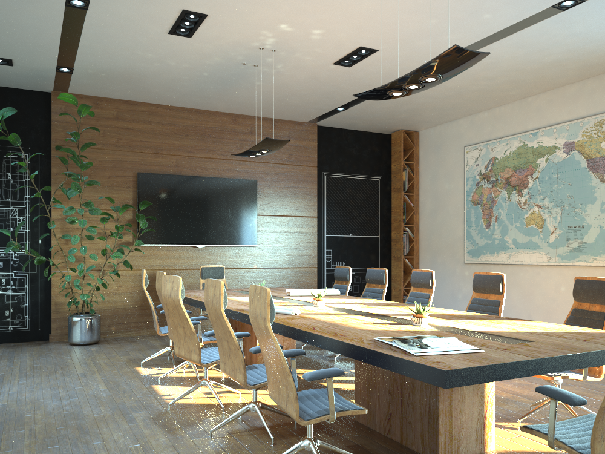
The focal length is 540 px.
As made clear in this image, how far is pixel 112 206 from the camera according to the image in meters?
8.36

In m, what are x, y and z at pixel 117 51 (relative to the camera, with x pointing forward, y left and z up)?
(6.52, 2.22, 2.09)

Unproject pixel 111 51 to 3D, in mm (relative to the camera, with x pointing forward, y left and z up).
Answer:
(6500, 2281, 2090)

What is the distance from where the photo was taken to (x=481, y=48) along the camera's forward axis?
21.0ft

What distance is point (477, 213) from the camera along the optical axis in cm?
921

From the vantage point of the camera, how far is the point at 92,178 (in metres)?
8.25

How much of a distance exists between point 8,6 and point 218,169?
4.26 meters

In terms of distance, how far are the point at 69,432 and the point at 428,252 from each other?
775cm

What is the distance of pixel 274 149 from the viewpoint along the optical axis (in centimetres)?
642

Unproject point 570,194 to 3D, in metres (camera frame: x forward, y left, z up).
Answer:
(7.64, -3.80, 0.47)

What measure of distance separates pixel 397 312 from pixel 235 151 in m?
5.49

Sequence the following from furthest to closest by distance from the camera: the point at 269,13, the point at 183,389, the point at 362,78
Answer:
the point at 362,78
the point at 269,13
the point at 183,389

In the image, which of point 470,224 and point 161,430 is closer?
point 161,430

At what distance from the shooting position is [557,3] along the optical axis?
17.3 feet

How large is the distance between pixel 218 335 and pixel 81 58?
4.54 m

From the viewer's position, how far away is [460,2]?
526 cm

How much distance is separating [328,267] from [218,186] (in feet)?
8.68

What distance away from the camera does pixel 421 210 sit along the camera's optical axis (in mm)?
10549

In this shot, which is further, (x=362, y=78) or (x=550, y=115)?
(x=550, y=115)

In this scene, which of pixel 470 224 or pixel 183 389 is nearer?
pixel 183 389

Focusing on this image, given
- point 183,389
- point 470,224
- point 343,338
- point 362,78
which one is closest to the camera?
point 343,338

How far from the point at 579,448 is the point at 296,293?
413 cm

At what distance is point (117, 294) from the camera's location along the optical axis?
8324mm
